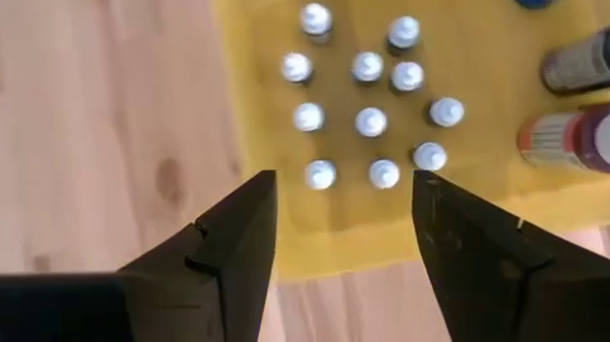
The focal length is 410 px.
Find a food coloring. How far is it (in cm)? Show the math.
Pixel: (371, 121)
Endpoints: (355, 122), (387, 122)
Size in the image = 387 − 355 = 32 px
Physical size ≈ 1.9 cm
Distance from the camera = focal length × physical size ÷ size in the image = 410 × 1.9 ÷ 32 = 24.3 cm
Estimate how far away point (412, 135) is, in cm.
28.5
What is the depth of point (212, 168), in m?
0.296
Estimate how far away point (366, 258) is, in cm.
28.2
